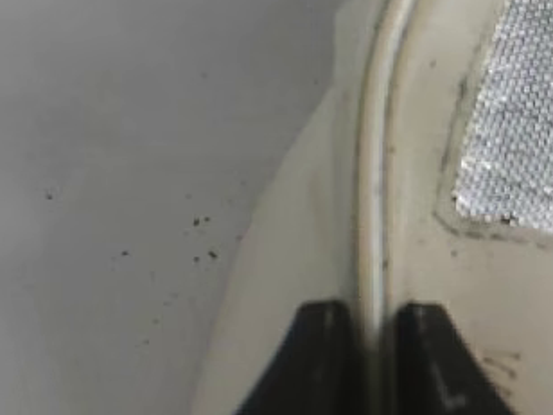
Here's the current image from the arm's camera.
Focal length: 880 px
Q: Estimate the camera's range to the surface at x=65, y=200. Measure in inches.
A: About 10.5 inches.
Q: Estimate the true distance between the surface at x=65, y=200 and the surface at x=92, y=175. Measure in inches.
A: About 0.4 inches.
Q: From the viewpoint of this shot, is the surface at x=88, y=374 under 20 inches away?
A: Yes.
